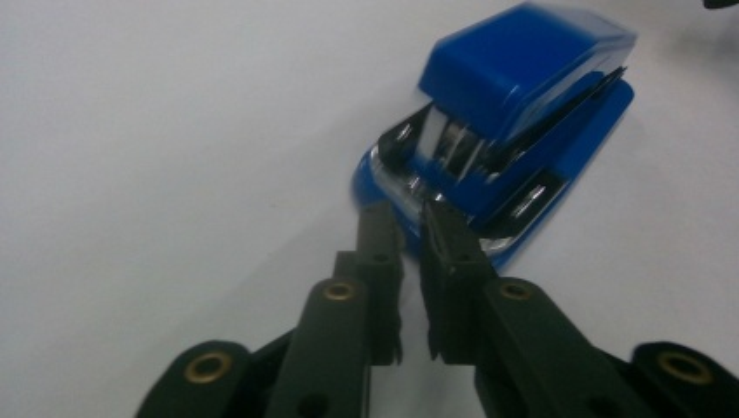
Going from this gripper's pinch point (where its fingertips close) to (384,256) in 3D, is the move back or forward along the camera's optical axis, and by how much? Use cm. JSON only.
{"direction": "back", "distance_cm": 3.6}

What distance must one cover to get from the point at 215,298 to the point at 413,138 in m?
0.077

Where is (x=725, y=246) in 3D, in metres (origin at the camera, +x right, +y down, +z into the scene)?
(0.130, 0.014, 0.137)

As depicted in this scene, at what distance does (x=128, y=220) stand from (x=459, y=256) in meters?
0.103

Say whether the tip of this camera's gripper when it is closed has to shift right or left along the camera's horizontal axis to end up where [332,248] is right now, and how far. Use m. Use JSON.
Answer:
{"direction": "left", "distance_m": 0.022}

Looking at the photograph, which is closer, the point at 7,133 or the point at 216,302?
the point at 216,302

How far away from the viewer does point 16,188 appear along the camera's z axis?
0.392 feet

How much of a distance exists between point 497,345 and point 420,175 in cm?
6.2

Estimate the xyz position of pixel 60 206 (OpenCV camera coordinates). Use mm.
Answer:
(-97, -1, 118)

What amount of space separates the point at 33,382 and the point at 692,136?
0.829 ft

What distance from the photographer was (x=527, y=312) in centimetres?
6.3

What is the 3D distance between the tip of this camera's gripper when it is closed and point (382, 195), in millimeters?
14

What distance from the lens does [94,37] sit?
0.162 metres

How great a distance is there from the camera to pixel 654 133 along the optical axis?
0.551ft

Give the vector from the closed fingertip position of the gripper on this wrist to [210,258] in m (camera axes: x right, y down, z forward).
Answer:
(-0.058, 0.007, 0.000)

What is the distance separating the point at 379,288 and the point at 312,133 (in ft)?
0.288

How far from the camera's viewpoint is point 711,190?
15.2cm

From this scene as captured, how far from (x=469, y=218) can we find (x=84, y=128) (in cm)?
13.8

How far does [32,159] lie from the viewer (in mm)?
126

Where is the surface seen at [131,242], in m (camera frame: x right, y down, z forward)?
(-0.072, 0.010, 0.114)

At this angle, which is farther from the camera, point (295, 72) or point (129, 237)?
point (295, 72)

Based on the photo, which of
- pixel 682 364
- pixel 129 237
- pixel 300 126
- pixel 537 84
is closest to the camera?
pixel 682 364

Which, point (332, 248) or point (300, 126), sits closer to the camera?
point (332, 248)

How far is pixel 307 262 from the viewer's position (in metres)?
0.117

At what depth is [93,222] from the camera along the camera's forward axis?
0.116m

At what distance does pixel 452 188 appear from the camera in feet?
0.352

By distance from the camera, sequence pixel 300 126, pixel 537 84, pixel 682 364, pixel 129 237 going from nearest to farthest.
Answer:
pixel 682 364, pixel 537 84, pixel 129 237, pixel 300 126
